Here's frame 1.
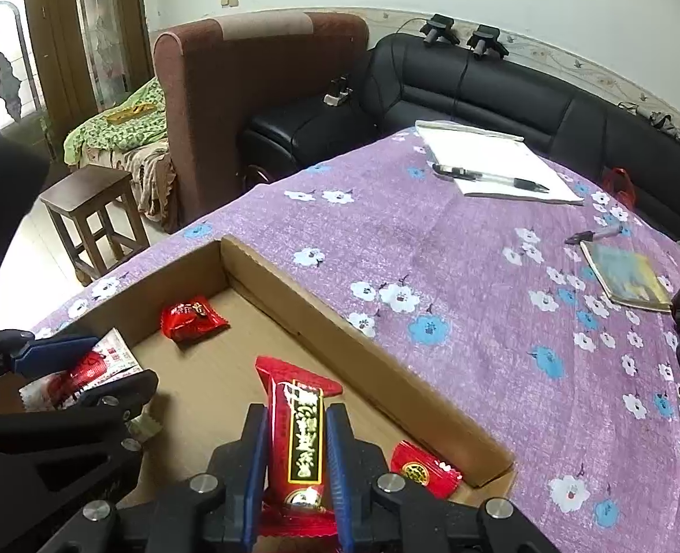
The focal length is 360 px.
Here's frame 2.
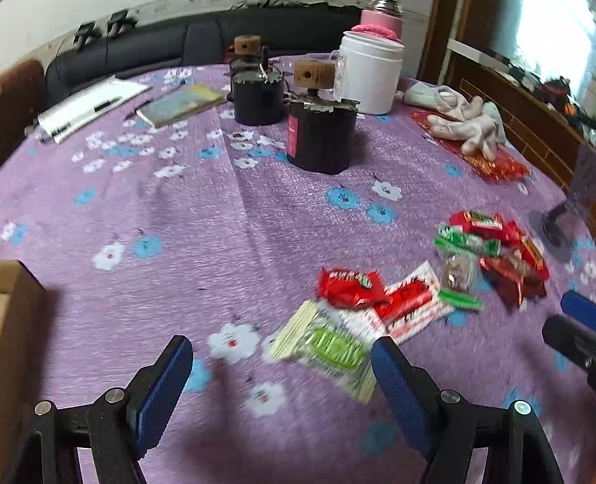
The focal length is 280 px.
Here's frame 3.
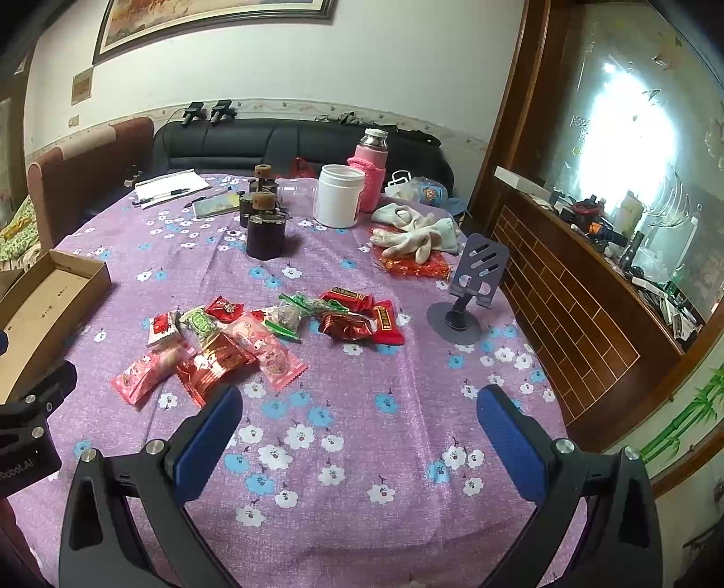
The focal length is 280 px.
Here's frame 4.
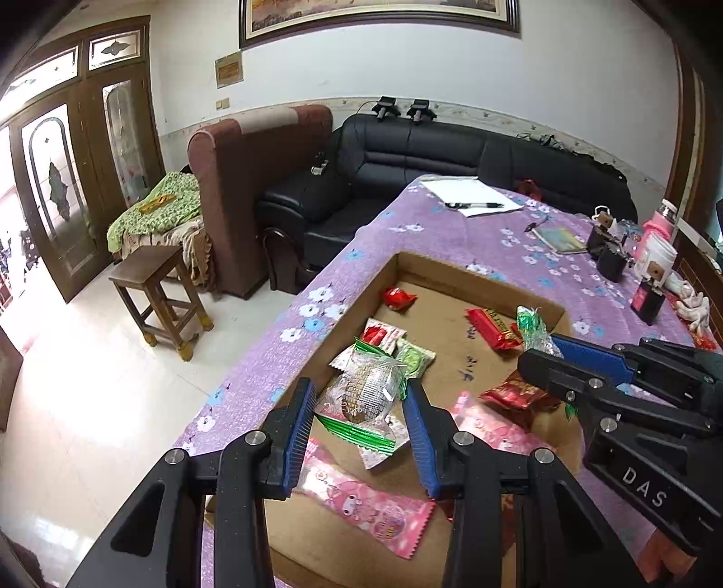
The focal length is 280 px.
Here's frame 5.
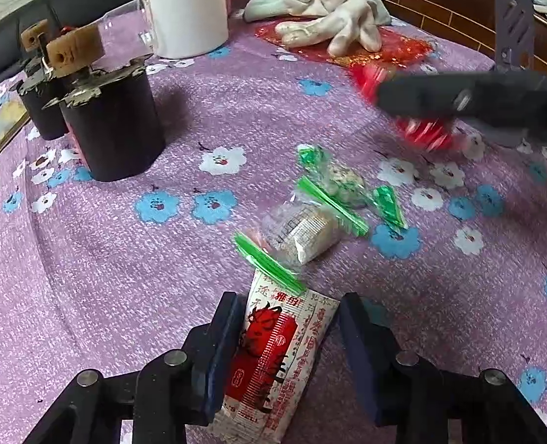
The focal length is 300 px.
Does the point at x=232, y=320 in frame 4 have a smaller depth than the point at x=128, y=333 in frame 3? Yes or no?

No

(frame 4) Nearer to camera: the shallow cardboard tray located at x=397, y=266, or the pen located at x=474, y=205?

shallow cardboard tray

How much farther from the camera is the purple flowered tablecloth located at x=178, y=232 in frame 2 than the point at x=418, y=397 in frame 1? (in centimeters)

3.6

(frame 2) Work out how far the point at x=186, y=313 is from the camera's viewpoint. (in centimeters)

14.3

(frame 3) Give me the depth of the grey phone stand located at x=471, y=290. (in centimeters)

32.5

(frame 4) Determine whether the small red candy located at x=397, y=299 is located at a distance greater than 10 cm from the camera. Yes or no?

Yes

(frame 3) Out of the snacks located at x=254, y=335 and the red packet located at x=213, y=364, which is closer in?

red packet

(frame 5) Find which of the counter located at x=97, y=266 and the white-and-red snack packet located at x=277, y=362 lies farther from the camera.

counter

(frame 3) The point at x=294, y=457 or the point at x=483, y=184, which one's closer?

point at x=294, y=457

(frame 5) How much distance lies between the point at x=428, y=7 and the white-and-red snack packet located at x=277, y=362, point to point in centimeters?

98.7

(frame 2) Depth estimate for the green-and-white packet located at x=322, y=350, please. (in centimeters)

12.1

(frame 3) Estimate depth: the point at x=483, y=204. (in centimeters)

145.4

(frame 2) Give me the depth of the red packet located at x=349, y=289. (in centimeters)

14.8

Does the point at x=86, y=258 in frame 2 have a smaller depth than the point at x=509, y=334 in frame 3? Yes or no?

Yes

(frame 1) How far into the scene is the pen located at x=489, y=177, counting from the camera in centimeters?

37.6

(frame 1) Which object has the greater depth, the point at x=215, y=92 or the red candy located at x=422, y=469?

point at x=215, y=92

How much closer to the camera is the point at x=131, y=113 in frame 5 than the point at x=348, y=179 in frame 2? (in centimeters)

8.2

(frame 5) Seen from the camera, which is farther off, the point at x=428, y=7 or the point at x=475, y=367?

point at x=428, y=7

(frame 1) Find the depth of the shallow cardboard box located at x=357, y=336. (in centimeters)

15.8

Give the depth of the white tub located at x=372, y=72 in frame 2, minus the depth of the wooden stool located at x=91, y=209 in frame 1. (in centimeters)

-62.7

